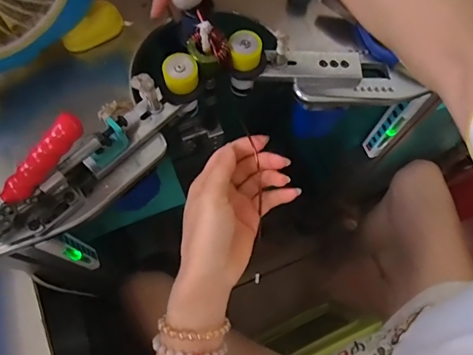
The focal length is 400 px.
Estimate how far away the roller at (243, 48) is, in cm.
43.1
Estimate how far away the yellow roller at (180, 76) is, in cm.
41.3
